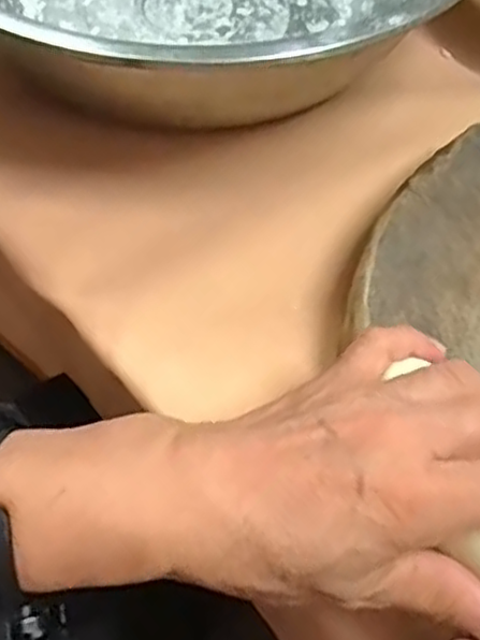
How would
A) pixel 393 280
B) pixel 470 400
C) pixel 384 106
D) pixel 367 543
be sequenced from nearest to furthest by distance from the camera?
pixel 367 543
pixel 470 400
pixel 393 280
pixel 384 106

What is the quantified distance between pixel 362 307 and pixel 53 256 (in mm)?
157

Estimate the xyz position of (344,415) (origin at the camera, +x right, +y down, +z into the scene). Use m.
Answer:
(0.034, 0.031, 0.251)

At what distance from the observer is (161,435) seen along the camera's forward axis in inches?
10.04

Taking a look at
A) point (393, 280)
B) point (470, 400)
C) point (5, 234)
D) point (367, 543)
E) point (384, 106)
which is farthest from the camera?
point (384, 106)

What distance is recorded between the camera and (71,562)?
0.238 m

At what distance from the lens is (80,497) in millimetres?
237

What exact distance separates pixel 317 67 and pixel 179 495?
0.222m

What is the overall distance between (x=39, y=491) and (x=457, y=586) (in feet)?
0.438

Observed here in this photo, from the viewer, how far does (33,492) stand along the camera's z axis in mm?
237

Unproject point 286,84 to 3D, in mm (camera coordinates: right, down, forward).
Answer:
(23, -116, 356)

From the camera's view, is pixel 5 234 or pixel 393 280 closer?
pixel 393 280

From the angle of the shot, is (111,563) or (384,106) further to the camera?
(384,106)

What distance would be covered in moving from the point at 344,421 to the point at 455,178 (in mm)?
167

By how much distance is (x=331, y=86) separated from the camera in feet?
1.259

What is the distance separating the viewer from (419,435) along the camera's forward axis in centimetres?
24.6

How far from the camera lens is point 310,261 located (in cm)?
38.1

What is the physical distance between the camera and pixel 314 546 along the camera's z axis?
232 millimetres

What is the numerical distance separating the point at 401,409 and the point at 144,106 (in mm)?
199

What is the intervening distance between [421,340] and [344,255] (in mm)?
99

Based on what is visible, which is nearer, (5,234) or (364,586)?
(364,586)

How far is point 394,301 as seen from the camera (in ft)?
1.061

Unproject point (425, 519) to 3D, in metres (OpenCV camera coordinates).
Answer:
(0.055, 0.058, 0.232)
